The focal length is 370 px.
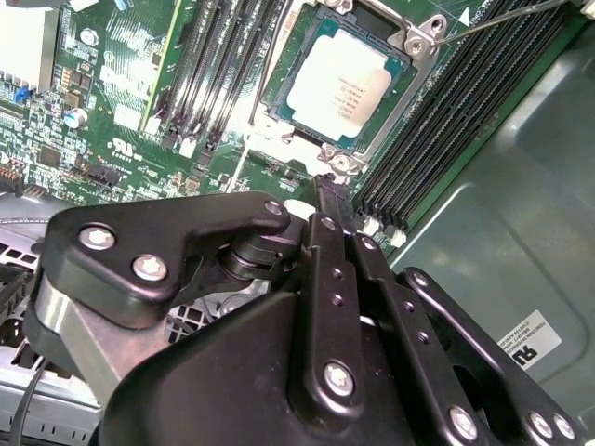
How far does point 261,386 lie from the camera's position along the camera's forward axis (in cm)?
6.2

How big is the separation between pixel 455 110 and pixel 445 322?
0.435ft

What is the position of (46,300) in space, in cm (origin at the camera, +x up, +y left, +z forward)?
(-1.6, 4.9, 7.1)

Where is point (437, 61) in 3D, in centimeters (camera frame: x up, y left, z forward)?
(8.0, -7.1, 18.4)

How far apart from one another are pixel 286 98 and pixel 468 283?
13.2 centimetres

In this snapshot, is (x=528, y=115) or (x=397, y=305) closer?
(x=397, y=305)

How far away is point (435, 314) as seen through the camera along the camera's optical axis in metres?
0.110

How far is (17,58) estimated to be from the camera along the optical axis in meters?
0.178

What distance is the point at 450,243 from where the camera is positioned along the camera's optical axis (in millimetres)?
207

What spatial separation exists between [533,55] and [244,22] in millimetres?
142

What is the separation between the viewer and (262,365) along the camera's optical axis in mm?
66

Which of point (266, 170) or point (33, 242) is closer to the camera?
point (266, 170)

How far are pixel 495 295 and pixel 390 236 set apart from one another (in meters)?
0.073

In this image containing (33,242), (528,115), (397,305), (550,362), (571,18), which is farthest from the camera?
(33,242)

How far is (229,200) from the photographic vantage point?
107mm

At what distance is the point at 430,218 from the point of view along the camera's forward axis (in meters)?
0.231

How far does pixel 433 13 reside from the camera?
173 mm

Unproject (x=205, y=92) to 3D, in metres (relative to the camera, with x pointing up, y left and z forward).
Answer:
(0.067, 0.047, 0.191)

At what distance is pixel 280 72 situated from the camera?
18.6 centimetres

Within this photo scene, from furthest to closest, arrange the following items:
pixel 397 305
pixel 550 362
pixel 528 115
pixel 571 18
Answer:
pixel 528 115, pixel 571 18, pixel 550 362, pixel 397 305

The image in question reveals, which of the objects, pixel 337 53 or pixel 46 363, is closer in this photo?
pixel 337 53

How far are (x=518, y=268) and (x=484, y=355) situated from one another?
0.080 meters

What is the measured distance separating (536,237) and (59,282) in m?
0.173
